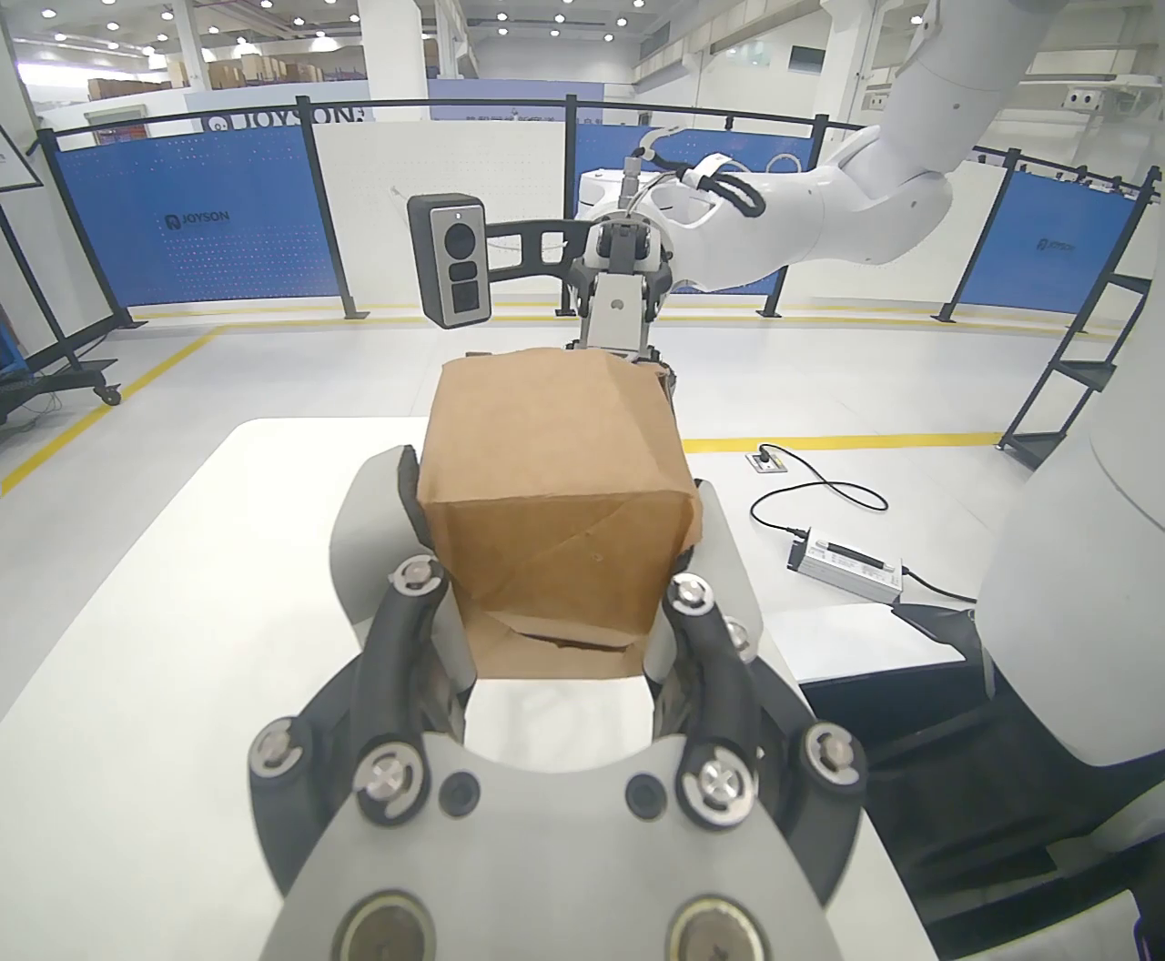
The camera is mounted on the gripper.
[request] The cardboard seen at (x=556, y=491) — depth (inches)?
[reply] ~3.9 inches.
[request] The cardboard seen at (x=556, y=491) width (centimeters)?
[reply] ~6.3 centimeters.
